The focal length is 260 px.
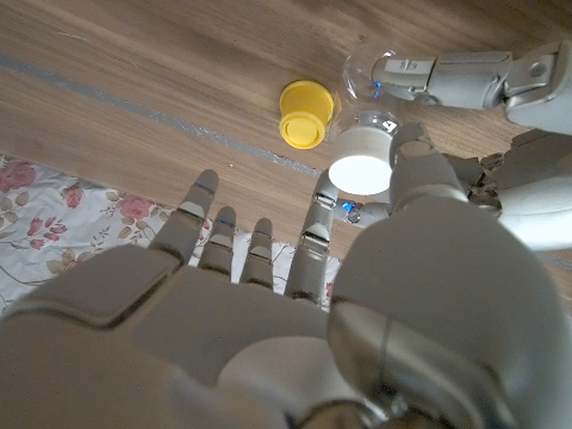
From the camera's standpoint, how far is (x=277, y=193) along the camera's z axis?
425mm

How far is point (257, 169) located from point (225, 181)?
7.0 centimetres

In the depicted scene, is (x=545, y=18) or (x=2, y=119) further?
(x=2, y=119)

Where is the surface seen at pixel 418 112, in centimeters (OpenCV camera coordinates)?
(12.8, -9.1, 26.0)

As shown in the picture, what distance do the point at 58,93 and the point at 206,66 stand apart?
20.6cm

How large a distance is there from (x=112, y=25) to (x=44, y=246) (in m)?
0.41

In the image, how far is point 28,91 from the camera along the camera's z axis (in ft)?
1.06

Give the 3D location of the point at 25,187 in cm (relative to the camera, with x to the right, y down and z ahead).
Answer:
(-47.5, -4.4, 48.0)

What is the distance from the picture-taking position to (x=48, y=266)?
0.45 metres

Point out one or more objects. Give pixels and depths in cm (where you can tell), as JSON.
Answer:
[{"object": "small yellow cup", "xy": [306, 113], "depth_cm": 24.4}, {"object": "clear medicine bottle", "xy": [366, 73]}]

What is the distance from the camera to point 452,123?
264mm

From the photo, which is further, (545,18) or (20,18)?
(20,18)

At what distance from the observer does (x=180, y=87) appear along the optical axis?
0.28 metres

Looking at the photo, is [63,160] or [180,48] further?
[63,160]

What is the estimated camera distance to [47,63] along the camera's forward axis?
0.28 meters

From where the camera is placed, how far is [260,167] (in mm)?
374

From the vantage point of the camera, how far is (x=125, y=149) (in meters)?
0.39

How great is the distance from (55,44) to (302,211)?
0.35 metres
